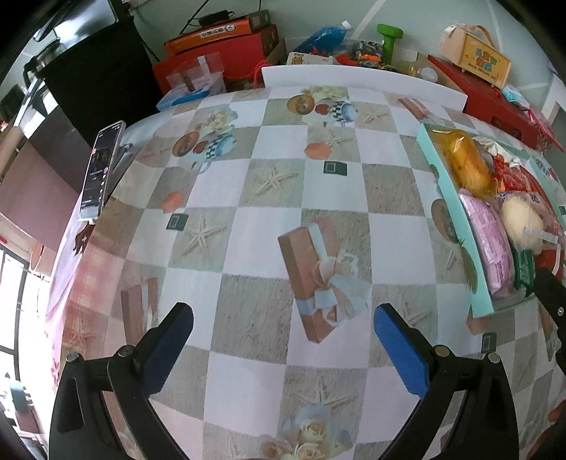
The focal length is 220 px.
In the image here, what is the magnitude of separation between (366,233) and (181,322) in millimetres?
158

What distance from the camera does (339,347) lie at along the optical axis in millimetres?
144

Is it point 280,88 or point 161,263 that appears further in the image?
point 280,88

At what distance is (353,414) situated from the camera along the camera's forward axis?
11.9 cm

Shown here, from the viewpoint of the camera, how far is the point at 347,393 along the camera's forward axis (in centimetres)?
12.8

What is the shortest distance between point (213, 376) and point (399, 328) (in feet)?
0.464

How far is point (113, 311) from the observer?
0.172m

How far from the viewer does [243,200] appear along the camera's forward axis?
0.209 metres

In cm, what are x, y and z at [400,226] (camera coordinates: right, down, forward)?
(10.9, -1.5, 17.8)

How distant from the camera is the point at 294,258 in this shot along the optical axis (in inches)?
7.03

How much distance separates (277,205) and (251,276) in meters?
0.071

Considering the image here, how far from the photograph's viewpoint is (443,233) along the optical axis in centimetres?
16.9

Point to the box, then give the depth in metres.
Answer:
[456, 212], 0.159 metres

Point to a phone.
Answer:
(99,173)

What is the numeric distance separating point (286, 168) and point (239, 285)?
129 mm

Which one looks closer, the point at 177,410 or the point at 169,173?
the point at 177,410

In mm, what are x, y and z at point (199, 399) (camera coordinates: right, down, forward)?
(-68, 128, 135)

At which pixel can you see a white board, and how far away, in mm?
[354, 78], 283 mm

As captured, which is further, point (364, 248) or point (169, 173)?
point (169, 173)

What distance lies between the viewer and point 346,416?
119 mm
